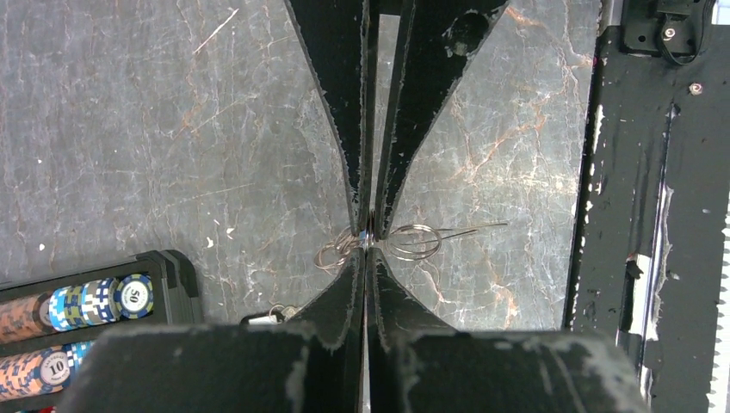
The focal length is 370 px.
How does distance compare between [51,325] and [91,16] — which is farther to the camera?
[91,16]

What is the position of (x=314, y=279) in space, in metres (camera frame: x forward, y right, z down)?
(0.366, -0.055, 0.070)

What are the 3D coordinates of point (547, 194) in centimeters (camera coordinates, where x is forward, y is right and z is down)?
(34.3, 16.4, -1.2)

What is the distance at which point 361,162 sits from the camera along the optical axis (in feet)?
0.353

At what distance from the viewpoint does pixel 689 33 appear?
0.329 metres

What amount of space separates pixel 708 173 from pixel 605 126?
0.305ft

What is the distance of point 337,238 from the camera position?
1.201 ft

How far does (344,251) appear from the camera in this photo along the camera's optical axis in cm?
36.4

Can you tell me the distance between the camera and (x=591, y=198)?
1.104ft

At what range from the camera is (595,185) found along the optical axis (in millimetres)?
337

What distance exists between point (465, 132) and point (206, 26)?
11.96 inches

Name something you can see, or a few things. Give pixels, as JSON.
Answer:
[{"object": "thin wire keyring", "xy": [413, 242]}]

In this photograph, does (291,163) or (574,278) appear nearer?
(574,278)

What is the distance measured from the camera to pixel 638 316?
12.68 inches

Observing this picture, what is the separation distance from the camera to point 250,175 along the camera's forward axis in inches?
15.13

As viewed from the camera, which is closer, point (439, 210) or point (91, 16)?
point (439, 210)

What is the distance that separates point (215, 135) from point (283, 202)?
10.6cm

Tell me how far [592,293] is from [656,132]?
15.7cm
